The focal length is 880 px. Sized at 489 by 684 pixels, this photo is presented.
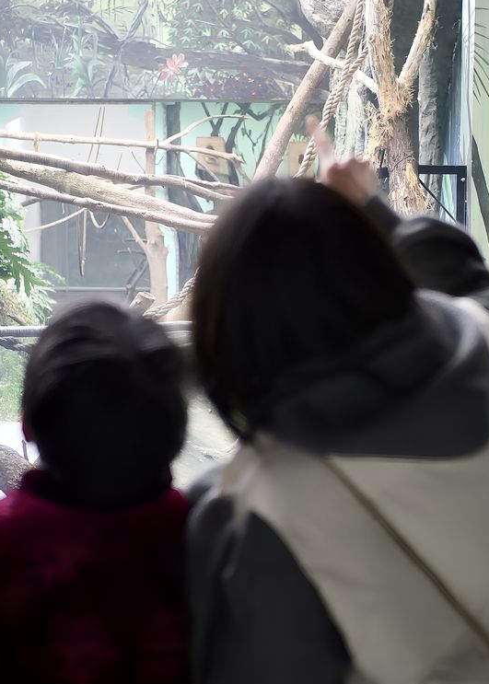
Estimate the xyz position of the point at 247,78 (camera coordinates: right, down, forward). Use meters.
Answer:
(0.03, -2.52, 8.46)

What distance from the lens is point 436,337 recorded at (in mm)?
514

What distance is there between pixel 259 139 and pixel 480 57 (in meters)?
6.17

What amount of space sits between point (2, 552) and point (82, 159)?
27.5ft

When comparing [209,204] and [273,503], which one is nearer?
[273,503]

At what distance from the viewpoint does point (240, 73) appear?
843 centimetres

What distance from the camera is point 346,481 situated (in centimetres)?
49

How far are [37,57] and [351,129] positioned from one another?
3618mm

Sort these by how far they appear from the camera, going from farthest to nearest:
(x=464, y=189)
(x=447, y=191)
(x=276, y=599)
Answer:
(x=447, y=191) → (x=464, y=189) → (x=276, y=599)

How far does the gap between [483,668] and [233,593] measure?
160 mm

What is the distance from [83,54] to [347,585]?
8735 millimetres

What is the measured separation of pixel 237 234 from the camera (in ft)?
1.65

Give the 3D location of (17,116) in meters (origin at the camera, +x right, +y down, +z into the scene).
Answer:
(-2.21, -2.19, 8.55)

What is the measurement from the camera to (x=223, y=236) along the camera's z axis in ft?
1.67

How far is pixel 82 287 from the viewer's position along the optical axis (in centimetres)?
858

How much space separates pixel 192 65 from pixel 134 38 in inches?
26.2

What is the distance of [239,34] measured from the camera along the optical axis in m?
8.44

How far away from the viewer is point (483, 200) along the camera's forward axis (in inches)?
88.2

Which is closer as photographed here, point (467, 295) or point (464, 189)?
point (467, 295)

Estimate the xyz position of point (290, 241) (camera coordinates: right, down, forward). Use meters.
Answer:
(0.03, -0.06, 0.50)

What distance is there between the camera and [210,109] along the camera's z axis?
8.51 metres

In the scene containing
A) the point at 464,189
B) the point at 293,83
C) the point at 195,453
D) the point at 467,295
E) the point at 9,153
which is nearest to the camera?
the point at 467,295

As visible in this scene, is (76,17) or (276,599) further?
(76,17)
